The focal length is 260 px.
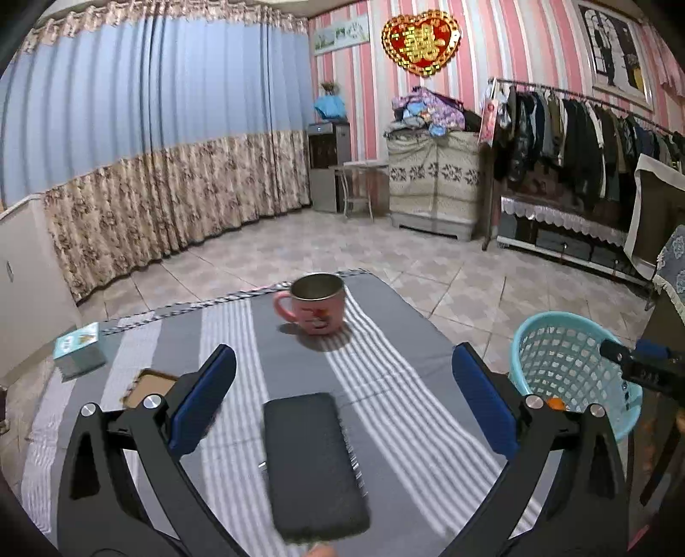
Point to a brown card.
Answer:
[148,388]

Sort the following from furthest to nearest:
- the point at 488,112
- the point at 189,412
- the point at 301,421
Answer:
the point at 488,112
the point at 301,421
the point at 189,412

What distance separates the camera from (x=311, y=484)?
0.556 feet

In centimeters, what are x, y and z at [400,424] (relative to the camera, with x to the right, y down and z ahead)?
(6.0, 15.6, 23.6)

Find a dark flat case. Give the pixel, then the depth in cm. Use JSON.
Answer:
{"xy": [313, 467], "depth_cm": 18.4}

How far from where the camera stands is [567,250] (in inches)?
57.65

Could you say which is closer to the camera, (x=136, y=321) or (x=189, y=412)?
(x=189, y=412)

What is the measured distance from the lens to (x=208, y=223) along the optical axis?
2.298 m

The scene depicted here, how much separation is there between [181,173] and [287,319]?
2.235 metres

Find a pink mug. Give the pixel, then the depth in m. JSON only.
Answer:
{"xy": [315, 311], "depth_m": 0.341}

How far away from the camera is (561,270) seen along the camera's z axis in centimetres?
146.3

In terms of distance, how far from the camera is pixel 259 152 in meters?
2.475

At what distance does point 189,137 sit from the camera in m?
1.852

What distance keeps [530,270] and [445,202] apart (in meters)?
0.851

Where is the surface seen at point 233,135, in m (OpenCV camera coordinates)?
(-1.054, -1.343, 2.185)

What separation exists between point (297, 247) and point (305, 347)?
1.725 meters

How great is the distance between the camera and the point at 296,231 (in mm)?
2402

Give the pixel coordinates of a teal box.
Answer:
(79,351)

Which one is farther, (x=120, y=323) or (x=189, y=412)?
(x=120, y=323)

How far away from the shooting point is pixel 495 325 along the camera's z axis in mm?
1058

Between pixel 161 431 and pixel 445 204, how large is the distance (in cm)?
216.3
